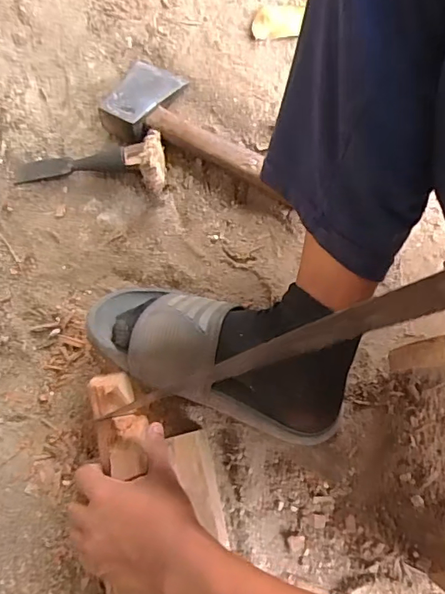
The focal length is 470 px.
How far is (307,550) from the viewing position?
0.477m

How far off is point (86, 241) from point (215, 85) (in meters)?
0.248

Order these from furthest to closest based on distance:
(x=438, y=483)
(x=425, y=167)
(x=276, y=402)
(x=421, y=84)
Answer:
1. (x=438, y=483)
2. (x=276, y=402)
3. (x=425, y=167)
4. (x=421, y=84)

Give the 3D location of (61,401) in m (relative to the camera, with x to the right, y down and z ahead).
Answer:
(-0.175, 0.114, 0.517)

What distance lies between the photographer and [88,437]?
0.509 meters

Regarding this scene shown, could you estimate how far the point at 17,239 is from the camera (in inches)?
21.98

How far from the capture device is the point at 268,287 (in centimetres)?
52.9

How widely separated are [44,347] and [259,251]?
10.38 inches

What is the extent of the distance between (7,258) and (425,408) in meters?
0.492

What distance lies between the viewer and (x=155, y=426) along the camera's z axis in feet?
1.463

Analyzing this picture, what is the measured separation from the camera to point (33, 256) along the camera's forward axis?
21.91 inches

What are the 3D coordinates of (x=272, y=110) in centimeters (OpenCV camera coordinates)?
(6.0, -22.4, 57.1)

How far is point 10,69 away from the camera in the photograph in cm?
59.8

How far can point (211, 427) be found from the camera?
0.499m

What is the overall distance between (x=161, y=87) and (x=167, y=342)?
33.5cm

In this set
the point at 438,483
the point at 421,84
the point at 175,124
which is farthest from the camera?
the point at 175,124

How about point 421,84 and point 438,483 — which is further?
point 438,483

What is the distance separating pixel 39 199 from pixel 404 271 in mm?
431

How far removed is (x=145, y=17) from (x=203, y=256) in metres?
0.330

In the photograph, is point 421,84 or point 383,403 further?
point 383,403

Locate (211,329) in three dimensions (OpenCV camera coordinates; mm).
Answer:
(-10, 29, 427)

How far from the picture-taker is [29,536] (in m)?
0.485

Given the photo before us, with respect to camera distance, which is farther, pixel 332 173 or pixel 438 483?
pixel 438 483
